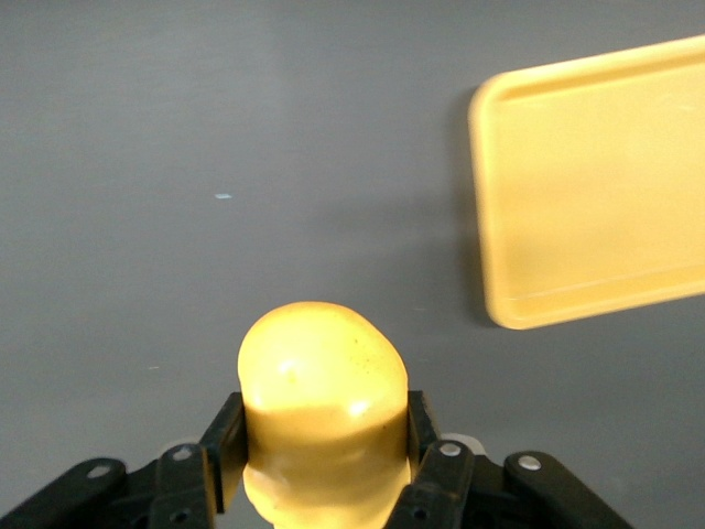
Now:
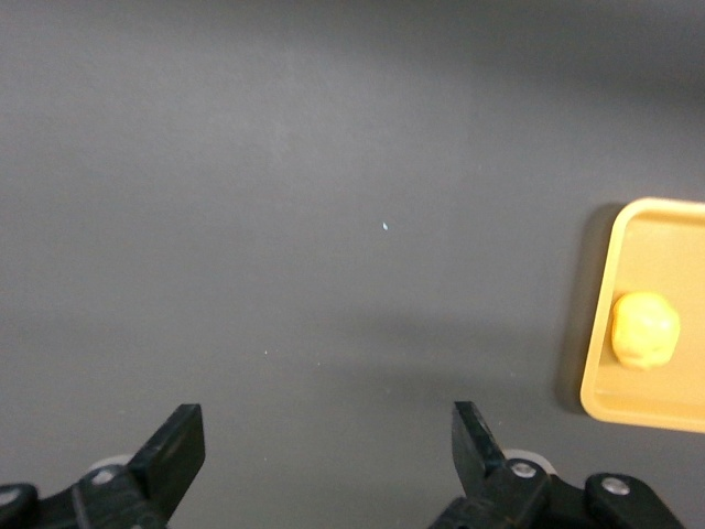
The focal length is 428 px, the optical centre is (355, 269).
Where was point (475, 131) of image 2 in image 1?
[285, 49]
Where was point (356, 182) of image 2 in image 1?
[171, 155]
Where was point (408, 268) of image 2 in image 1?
[267, 233]
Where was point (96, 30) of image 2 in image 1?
out of view
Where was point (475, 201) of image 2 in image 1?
[314, 134]
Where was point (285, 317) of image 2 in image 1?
[159, 325]
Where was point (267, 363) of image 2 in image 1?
[160, 376]
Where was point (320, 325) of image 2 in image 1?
[198, 322]
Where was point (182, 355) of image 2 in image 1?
[68, 396]
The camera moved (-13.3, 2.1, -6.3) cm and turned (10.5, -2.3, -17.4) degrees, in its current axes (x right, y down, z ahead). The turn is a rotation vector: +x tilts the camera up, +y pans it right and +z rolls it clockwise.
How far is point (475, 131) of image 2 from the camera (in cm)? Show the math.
Match in image 1: (285, 49)
Lens distortion: small
Without the rotation = (285, 49) rotated by (-10.5, 2.3, 17.4) degrees = (359, 133)
Shift in x = 359 - 475 = -116 px
Pixels from centre = 359 - 355 = 4 px
Depth = (focal length * move right - pixels from centre * move ahead) / shift = (428 * (-13.3) - 4 * (-6.3)) / (-116) = (-5692.4 - (-25.2)) / (-116) = -5667.2 / (-116) = 48.9 cm
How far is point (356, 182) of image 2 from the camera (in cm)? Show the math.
Match in image 1: (171, 155)
Lens distortion: small
Without the rotation = (171, 155) rotated by (-10.5, 2.3, 17.4) degrees = (226, 192)
Shift in x = 226 - 356 = -130 px
Pixels from centre = 226 - 355 = -129 px
Depth = (focal length * move right - pixels from centre * move ahead) / shift = (428 * (-13.3) - (-129) * (-6.3)) / (-130) = (-5692.4 - 812.7) / (-130) = -6505.1 / (-130) = 50.0 cm
